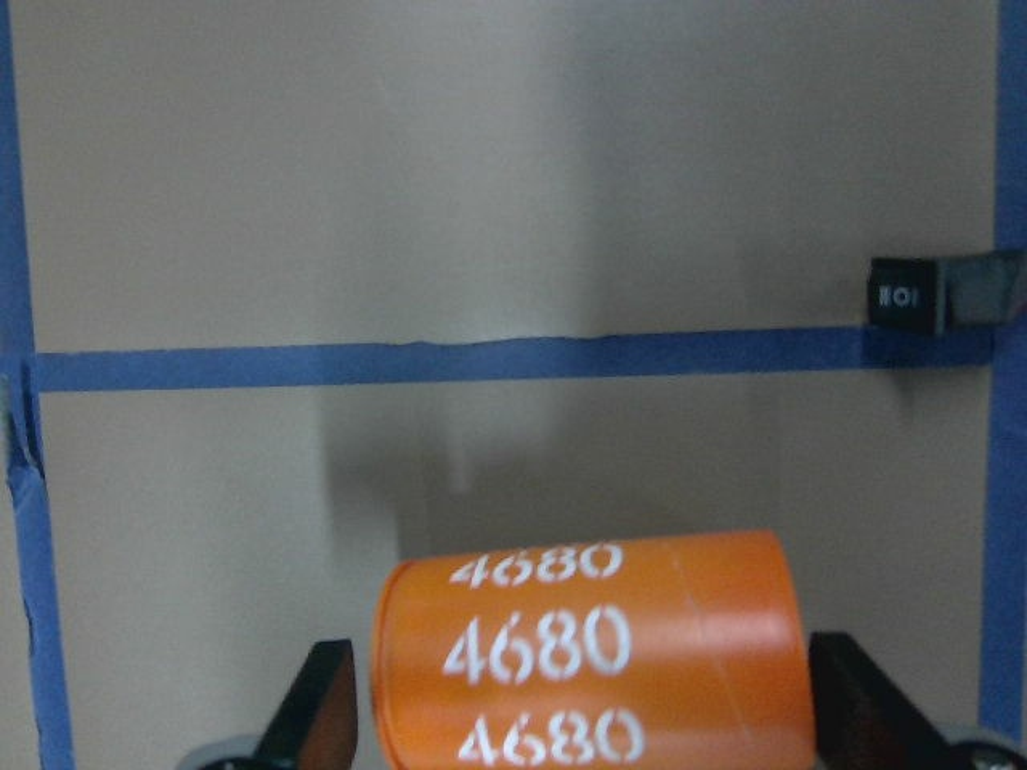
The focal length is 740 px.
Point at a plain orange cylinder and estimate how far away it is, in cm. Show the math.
Position in the image: (618, 653)
Opposite edges: (373, 651), (804, 651)
Size in pixels = 804 - 373 = 431 px
Real size ≈ 7.5 cm
Depth = focal length * real size / size in pixels = 740 * 7.5 / 431 = 12.9 cm
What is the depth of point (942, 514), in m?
0.172
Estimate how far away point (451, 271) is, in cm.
17.8
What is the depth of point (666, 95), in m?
0.169
